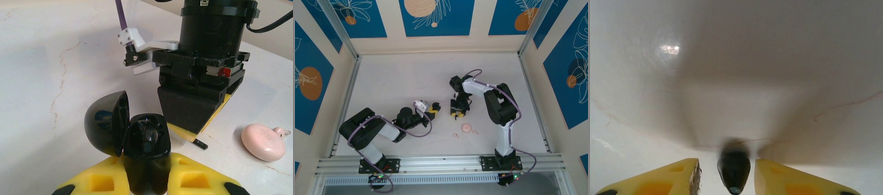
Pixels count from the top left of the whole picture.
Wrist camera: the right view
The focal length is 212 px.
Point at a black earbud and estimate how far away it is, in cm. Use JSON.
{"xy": [734, 170], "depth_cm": 8.7}
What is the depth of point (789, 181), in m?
0.070
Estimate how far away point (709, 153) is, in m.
0.098
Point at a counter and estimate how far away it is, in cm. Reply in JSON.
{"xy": [725, 44], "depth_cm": 5.6}
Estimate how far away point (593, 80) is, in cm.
7.7
